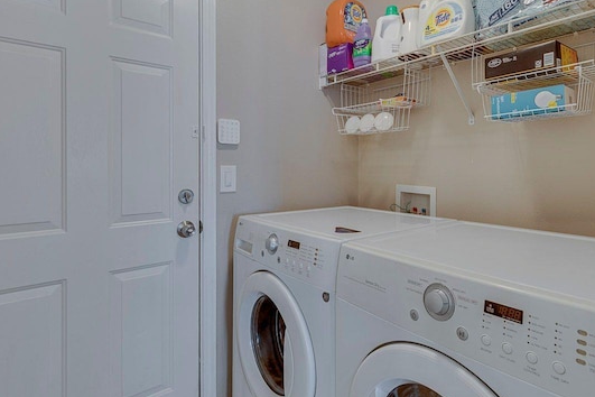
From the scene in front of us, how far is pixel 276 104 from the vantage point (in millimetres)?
1808

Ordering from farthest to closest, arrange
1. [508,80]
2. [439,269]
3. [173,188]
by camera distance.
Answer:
[173,188] → [508,80] → [439,269]

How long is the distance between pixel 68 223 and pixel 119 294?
34 cm

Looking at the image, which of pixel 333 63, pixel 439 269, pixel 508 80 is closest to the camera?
pixel 439 269

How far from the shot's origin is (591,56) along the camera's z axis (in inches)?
49.0

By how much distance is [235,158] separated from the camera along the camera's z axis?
168 centimetres

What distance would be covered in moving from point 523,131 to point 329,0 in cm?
129

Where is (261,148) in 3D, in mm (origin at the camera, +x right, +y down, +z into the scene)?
(-179, -252, 1768)

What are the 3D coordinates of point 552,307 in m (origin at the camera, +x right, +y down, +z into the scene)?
(0.46, 0.19, 0.63)

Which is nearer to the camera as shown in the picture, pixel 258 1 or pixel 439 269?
pixel 439 269

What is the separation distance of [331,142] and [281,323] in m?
1.05

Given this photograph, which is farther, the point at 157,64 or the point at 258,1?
the point at 258,1

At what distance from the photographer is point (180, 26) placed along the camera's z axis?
1.48 meters

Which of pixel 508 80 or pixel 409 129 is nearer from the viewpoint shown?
pixel 508 80

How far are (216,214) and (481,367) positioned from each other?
3.97 ft

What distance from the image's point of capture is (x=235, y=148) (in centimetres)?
168

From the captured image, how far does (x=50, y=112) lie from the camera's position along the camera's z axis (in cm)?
123

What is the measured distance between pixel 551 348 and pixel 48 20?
1675 millimetres

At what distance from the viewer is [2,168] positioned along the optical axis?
3.82 ft

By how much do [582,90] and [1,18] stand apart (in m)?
1.98

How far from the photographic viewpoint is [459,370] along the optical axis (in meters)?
0.74

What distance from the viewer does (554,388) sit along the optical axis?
2.04 feet

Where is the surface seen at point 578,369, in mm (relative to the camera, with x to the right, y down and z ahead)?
(470, 285, 595)
